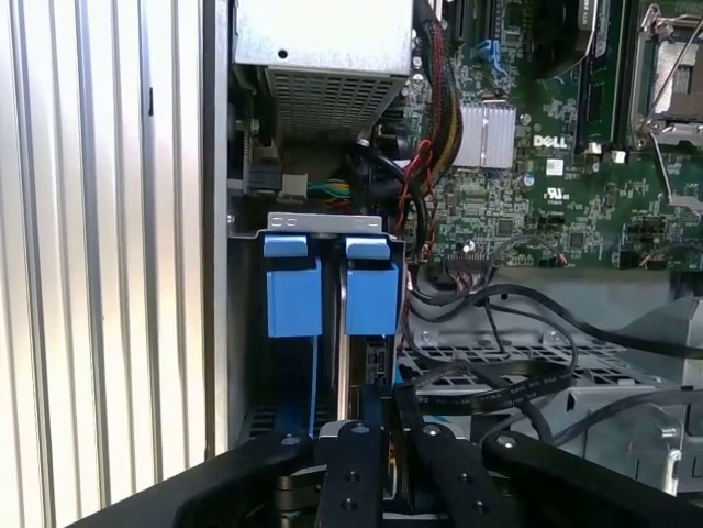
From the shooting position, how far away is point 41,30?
283mm

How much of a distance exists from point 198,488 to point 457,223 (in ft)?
0.867

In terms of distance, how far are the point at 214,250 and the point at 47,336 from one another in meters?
0.232

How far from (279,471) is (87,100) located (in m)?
0.300

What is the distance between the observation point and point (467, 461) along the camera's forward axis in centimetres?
9.2

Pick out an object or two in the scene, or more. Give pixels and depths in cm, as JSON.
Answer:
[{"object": "green motherboard", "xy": [571, 208], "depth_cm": 32.5}, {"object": "silver heatsink", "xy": [487, 135], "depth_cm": 30.3}, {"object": "short white printed word", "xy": [559, 140], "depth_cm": 31.7}, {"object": "small white sticker", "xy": [555, 165], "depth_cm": 31.8}]

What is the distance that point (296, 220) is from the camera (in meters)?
0.166

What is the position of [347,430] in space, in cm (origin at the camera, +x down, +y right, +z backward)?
(4.1, -0.1, -11.1)

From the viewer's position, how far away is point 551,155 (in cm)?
31.8

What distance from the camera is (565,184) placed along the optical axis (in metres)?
0.322

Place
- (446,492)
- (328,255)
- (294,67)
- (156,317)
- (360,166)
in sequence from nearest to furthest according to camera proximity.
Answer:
(446,492)
(294,67)
(328,255)
(360,166)
(156,317)

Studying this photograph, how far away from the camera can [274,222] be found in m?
0.164

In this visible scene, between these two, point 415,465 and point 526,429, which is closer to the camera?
point 415,465

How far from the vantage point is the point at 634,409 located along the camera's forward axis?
0.721 ft

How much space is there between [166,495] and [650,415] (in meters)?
0.221

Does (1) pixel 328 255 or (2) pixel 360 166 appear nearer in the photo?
(1) pixel 328 255

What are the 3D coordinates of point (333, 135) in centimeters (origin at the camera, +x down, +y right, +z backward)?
(-8.2, -1.1, -26.6)

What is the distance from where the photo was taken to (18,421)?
306 millimetres
